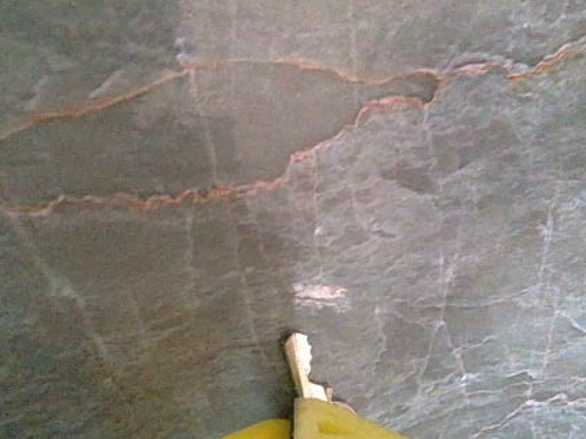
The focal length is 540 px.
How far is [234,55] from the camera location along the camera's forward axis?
6.8cm

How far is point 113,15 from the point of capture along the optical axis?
0.061m

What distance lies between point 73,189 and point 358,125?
3.9 cm

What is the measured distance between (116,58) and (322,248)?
4.0 centimetres

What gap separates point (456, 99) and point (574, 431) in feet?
0.317

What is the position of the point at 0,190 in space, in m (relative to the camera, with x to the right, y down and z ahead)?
(-0.035, -0.003, 0.063)

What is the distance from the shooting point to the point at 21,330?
0.232ft

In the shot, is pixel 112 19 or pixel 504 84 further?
pixel 504 84

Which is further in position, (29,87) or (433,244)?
(433,244)

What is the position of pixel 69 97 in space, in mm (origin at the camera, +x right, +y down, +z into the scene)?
(-26, -14, 62)

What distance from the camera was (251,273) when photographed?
81 millimetres

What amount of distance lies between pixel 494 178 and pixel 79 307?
68 millimetres

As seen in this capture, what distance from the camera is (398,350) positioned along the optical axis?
0.098m

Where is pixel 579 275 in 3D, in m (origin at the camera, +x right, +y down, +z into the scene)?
(0.058, 0.011, 0.109)

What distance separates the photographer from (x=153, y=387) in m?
0.082

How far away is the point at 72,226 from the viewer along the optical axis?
0.068 m

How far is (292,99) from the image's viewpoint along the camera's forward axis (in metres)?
0.073

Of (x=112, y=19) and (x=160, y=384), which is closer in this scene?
(x=112, y=19)

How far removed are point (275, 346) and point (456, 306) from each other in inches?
1.38

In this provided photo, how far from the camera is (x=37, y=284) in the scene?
69 millimetres

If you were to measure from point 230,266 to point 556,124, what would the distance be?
2.34 inches
